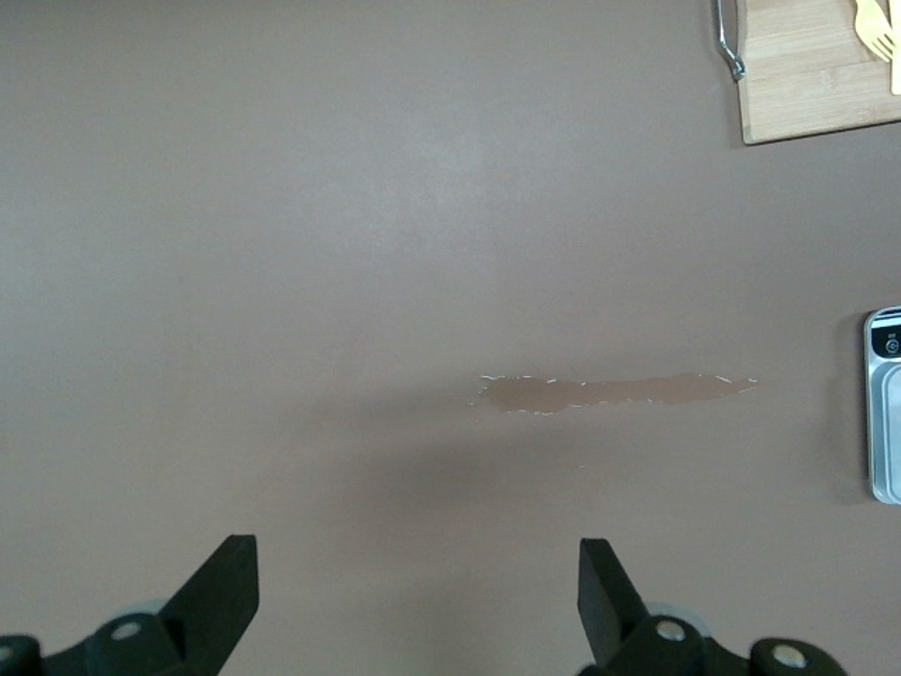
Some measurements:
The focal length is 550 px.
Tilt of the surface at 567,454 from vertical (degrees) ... 90
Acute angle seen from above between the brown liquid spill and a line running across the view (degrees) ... 1
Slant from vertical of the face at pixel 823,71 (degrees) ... 86
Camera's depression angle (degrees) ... 82
